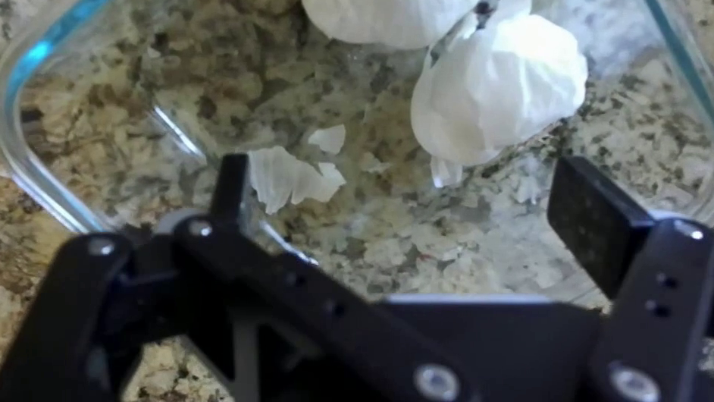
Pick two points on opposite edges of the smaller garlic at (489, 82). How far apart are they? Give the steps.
True size: about 5.8 cm
Edges: (412, 129), (571, 34)
Size in pixels = sqrt((571 - 412)^2 + (129 - 34)^2) = 185 px
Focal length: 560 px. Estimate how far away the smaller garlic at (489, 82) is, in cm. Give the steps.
Distance from the camera = focal length * true size / size in pixels = 560 * 5.8 / 185 = 17.6 cm
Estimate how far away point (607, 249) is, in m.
0.132
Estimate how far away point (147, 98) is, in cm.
20.9
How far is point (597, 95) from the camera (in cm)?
21.3
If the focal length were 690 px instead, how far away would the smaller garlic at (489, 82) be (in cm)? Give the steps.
Distance from the camera = focal length * true size / size in pixels = 690 * 5.8 / 185 = 21.6 cm
